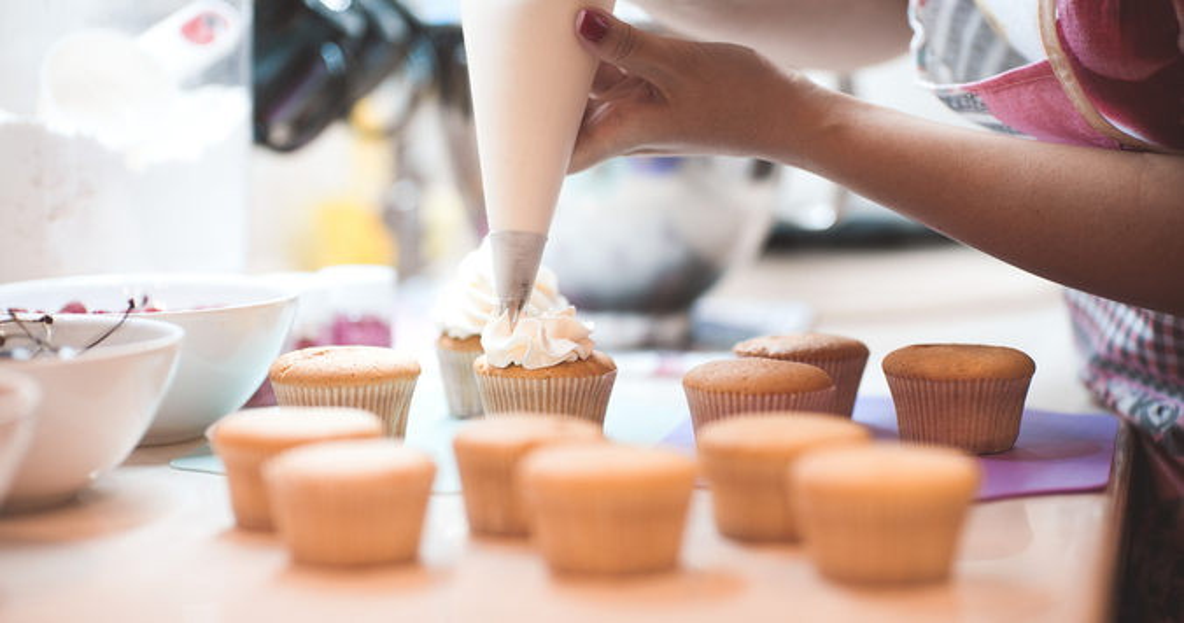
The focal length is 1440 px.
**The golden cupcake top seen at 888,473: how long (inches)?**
2.6 inches

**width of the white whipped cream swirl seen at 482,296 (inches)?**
2.1 inches

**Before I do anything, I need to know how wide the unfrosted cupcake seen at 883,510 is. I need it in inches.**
2.4 inches

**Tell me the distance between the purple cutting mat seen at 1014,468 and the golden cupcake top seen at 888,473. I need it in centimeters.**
18.4 centimeters

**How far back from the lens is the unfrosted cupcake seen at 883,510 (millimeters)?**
515 millimeters

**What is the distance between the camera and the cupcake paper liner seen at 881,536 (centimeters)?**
51.7 centimeters

